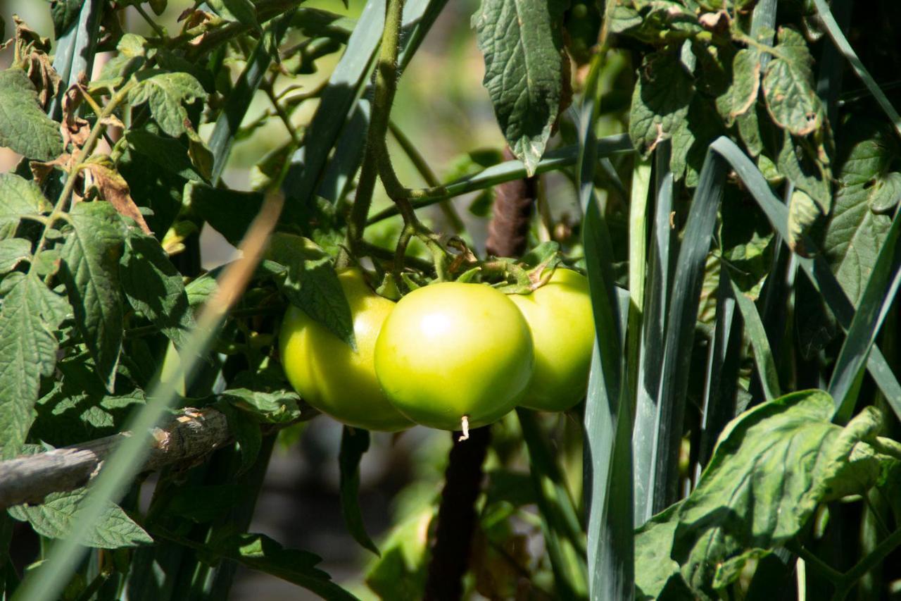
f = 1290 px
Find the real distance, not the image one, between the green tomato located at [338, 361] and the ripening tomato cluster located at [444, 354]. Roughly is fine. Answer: around 0.06 m
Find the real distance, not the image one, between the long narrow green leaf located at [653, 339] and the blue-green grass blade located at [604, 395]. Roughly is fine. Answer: around 0.03 m
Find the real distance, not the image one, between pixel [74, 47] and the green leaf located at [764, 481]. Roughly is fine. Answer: around 0.37 m
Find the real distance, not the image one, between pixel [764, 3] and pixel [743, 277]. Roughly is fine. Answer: around 0.12 m
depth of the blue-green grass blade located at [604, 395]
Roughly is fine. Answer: around 0.56 m
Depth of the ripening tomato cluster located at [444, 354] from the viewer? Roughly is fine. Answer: around 0.53 m
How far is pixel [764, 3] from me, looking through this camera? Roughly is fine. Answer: around 0.56 m
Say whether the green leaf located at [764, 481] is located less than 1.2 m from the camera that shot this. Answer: yes
